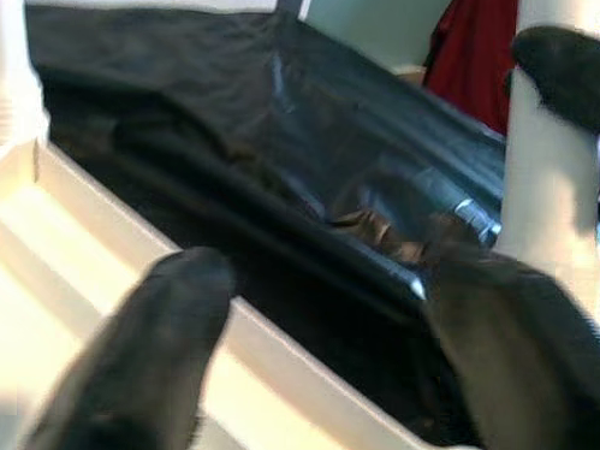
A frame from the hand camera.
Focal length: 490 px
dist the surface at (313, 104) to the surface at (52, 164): 28.1cm
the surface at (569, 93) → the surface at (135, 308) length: 20.0cm
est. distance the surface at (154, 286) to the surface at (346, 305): 22.0cm
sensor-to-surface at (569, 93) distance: 20.4cm
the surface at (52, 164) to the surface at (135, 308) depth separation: 18.5cm
